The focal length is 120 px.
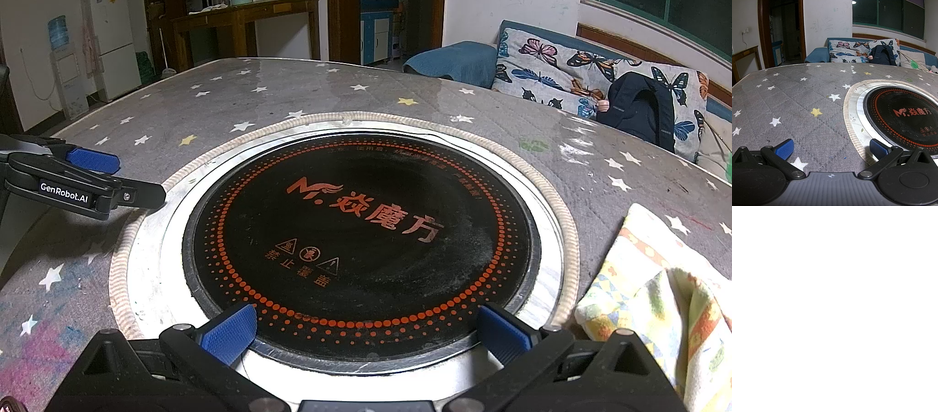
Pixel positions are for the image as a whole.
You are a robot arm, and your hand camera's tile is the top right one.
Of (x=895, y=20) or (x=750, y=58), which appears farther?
(x=895, y=20)

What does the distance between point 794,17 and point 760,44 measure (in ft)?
6.336

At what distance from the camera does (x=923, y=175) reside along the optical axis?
0.138 feet

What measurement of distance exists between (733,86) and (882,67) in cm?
57.1

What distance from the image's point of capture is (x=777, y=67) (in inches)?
17.21

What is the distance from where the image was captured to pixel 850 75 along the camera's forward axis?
1.078 ft

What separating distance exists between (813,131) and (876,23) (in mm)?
2650

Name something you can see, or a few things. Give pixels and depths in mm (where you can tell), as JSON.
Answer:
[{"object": "black backpack", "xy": [883, 54], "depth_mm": 1261}, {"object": "wooden side table", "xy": [733, 60]}, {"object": "cooktop", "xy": [906, 119], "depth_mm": 184}]

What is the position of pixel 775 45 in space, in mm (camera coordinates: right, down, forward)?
(-1472, -1469, 2426)

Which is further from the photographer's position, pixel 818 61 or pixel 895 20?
pixel 895 20

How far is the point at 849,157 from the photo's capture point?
0.123 metres

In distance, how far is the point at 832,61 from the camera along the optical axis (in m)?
1.440

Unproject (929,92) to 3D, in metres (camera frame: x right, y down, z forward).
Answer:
(0.285, -0.037, 0.271)

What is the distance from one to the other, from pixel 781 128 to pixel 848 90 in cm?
16.1

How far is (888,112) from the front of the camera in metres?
0.200

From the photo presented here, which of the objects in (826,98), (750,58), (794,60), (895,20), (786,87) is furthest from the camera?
(794,60)

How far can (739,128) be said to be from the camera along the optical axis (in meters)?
0.153

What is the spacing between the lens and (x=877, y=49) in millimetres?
1227
